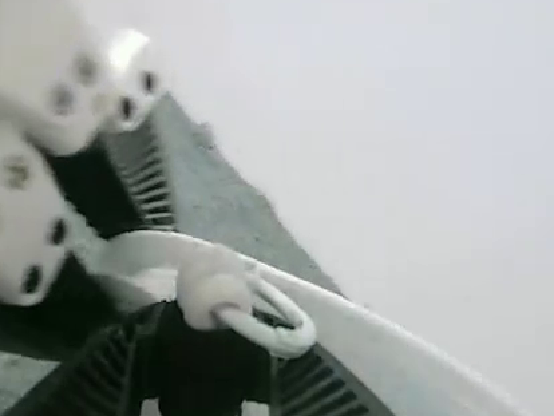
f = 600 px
Estimate depth: the spot at 217,78. Tell me briefly.
Looks like 611 mm.
Guess how far the spot at 515,167 is from the lens. Tell me briefly.
Depth: 468 mm.
Taking 750 mm as the threshold, is the spot at 418,296 beyond it from the camera?
No.
What depth does the camera see the spot at 535,252 at? Tell me briefly.
It's roughly 459 mm from the lens.
Would you say the spot at 531,173 lies more than 1000 mm from where the camera is?
No.
Could you work out the distance between the spot at 549,341 and the spot at 418,296? Tell me briefly.
About 98 mm.
Where along the depth axis is the spot at 549,341, counting from the camera? Tell me briefly.
Roughly 452 mm from the viewpoint.
how far is the spot at 515,167 from the spot at 491,39 in real life
Tell me briefly.
~103 mm
